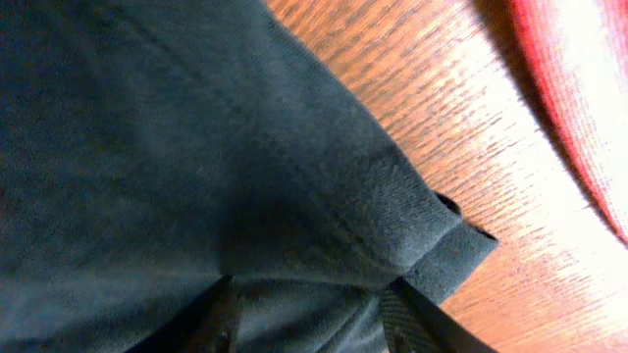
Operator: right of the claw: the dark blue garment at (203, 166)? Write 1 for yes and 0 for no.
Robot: 0
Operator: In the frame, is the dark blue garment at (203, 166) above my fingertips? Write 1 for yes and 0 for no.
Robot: 1
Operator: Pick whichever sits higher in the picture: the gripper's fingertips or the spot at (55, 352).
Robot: the gripper's fingertips
